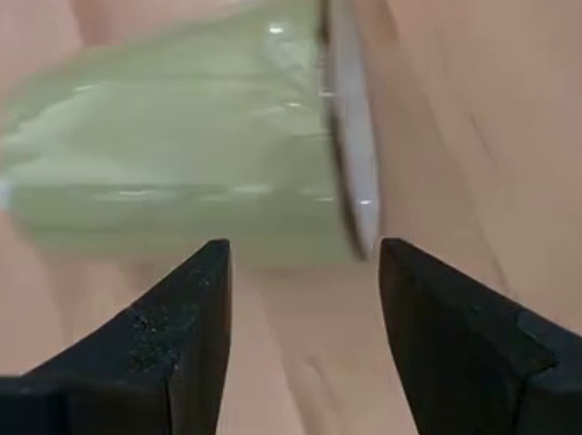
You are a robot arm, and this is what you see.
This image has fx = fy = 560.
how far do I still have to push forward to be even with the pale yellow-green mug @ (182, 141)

Approximately 5 centimeters.

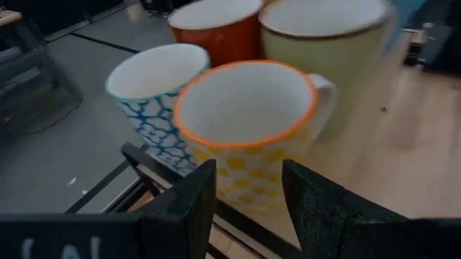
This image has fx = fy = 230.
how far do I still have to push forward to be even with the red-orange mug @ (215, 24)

Approximately 12 centimeters.

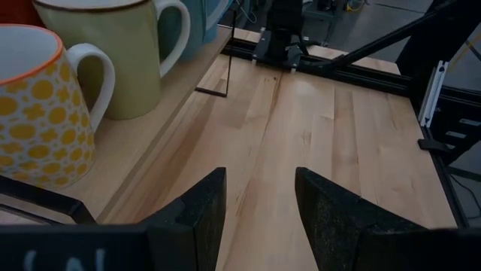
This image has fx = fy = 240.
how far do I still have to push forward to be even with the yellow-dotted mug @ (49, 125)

Approximately 5 centimeters.

